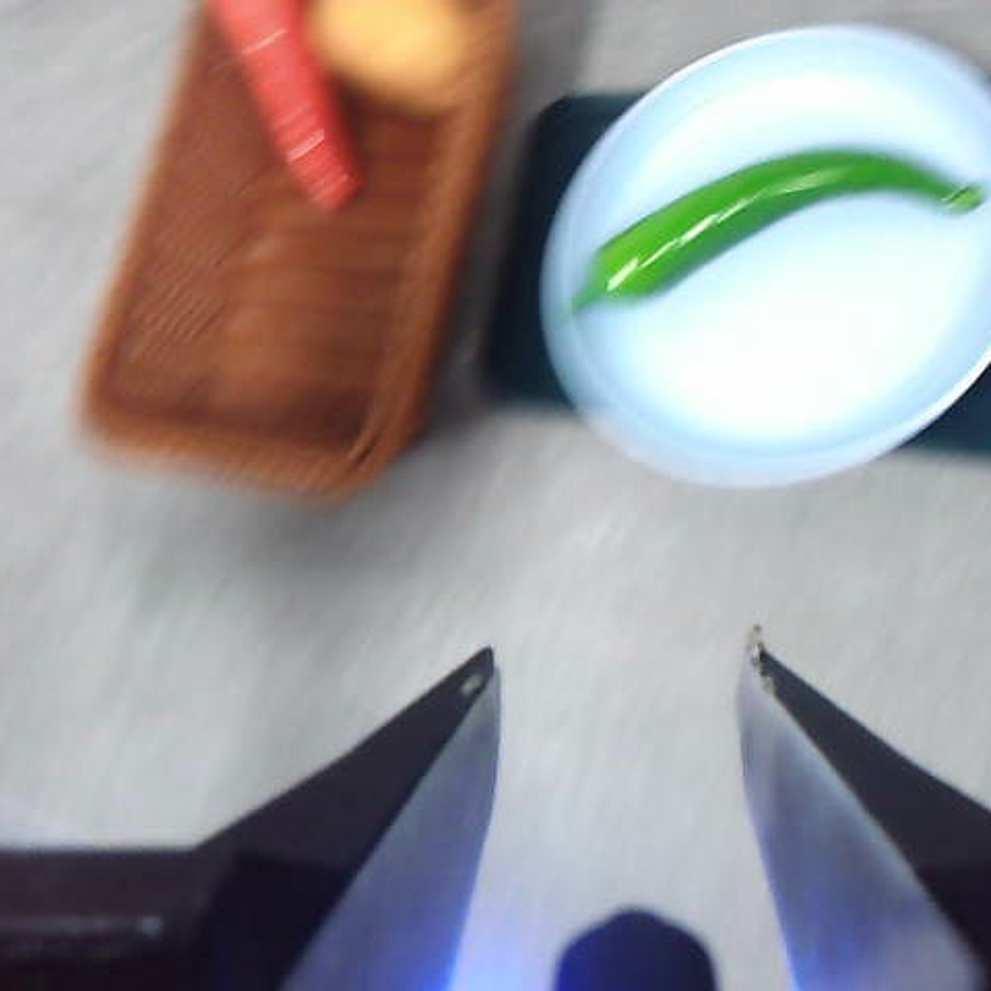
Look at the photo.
Query: To crop this photo so the pepper at 676,238 is cut out but the carrot stays in, which side should be trimmed: right or left?
Result: right
Query: To close the sideways distance to the carrot, should the arm shift right or left as seen by the wrist camera?
Result: left
Query: Turning the picture 90 degrees anticlockwise into portrait, which half would hold the pepper at 676,238, the bottom or top?
Result: top
